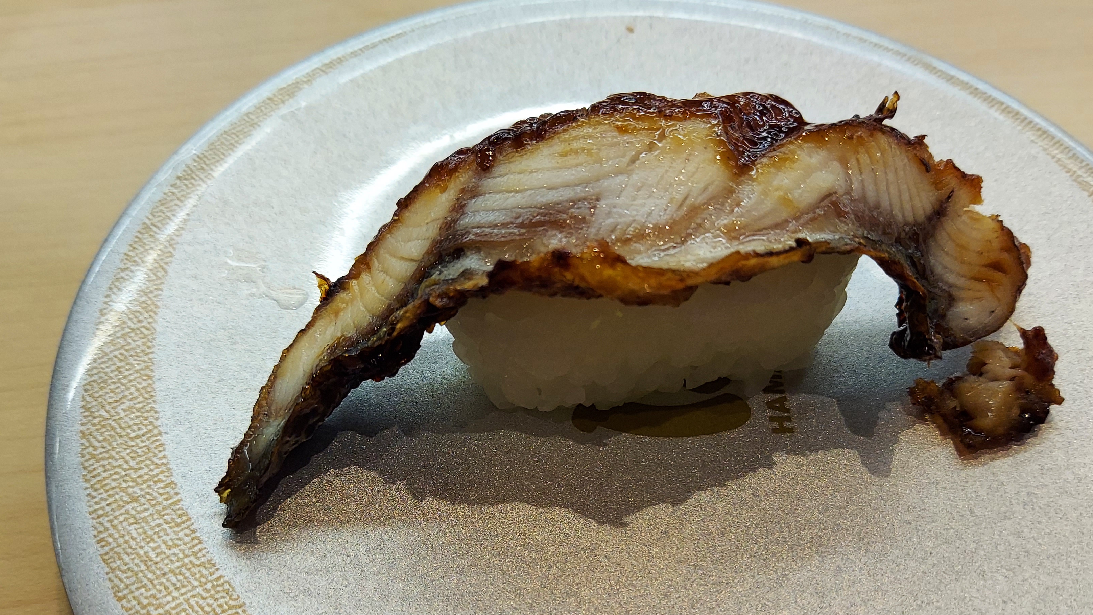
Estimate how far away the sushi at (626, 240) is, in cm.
10.9
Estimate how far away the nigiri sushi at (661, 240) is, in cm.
10.9
